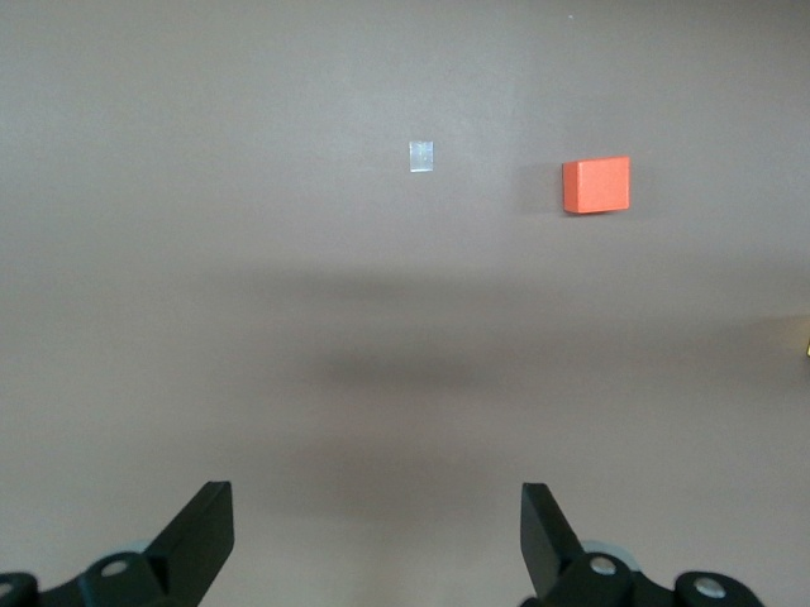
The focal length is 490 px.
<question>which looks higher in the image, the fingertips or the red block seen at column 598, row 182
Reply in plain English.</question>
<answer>The red block seen at column 598, row 182 is higher in the image.</answer>
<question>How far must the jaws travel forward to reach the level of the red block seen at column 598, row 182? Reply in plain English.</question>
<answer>Roughly 32.1 cm ahead of the tips.</answer>
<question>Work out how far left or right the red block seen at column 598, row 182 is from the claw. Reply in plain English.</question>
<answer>From here, 19.1 cm to the right.</answer>
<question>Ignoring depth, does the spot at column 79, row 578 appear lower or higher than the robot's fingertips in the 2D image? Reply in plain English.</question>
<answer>The spot at column 79, row 578 is lower in the 2D image.</answer>
